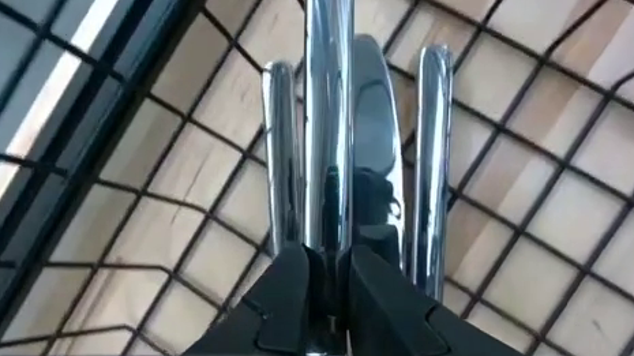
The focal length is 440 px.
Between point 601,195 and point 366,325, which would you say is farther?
point 601,195

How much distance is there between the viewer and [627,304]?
159 mm

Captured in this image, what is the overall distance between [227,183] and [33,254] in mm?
85

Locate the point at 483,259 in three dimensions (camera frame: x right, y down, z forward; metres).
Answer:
(0.060, 0.030, 0.164)

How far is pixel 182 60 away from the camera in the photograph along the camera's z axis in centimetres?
17.8

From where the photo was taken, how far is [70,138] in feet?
0.537

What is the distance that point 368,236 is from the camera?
0.134 meters

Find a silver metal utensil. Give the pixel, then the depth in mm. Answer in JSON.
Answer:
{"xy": [327, 112], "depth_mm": 104}

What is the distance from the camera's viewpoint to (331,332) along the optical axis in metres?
0.097

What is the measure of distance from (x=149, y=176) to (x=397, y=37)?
112 mm

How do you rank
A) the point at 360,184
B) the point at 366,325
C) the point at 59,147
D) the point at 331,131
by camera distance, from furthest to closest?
1. the point at 59,147
2. the point at 360,184
3. the point at 331,131
4. the point at 366,325

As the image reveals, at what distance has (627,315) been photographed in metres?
0.159

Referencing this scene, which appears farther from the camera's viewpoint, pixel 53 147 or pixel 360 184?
pixel 53 147

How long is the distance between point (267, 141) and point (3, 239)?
11.4 centimetres

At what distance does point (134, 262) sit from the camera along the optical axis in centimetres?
17.4

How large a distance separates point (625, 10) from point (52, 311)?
250mm

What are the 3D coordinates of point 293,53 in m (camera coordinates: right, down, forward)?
(-0.009, -0.049, 0.175)

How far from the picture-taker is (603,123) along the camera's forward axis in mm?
165
